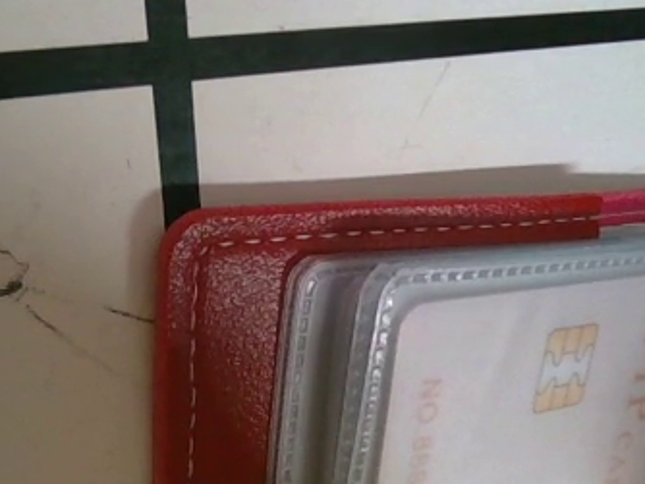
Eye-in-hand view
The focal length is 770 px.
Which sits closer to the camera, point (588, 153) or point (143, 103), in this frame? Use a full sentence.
Measured from the camera, the closer of point (588, 153) and point (143, 103) is point (143, 103).
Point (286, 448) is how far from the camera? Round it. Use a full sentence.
From the viewpoint of this photo, point (286, 448) is 3 inches away.
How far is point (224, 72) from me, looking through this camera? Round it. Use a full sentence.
Point (224, 72) lies at roughly 3 inches from the camera.
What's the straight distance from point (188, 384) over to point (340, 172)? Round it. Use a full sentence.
Going straight from point (188, 384) to point (340, 172) covers 1 inch.
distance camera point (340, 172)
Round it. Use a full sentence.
The picture puts point (340, 172) at a depth of 3 inches.
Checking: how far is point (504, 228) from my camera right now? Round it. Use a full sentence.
Point (504, 228) has a depth from the camera of 4 inches.
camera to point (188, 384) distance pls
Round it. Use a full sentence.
The estimated depth of point (188, 384) from the camera is 3 inches.
